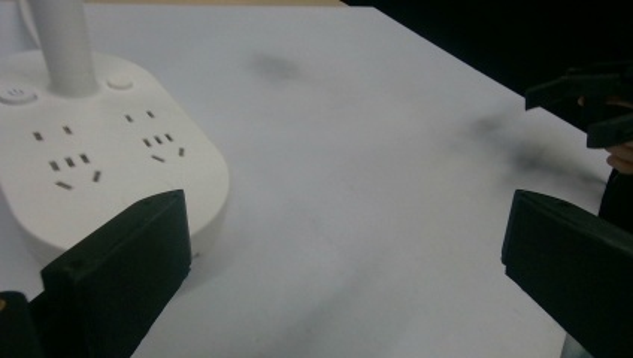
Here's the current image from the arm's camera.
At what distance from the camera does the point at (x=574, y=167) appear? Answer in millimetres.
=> About 408 mm
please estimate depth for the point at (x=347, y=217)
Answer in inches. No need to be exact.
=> About 9 in
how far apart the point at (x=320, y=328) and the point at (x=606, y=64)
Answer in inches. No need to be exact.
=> About 15 in
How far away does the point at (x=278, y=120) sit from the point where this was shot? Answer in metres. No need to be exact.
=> About 0.29 m
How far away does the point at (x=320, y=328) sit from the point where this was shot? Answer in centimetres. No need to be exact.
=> About 18 cm
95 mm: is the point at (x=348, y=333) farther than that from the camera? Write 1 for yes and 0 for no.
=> 1
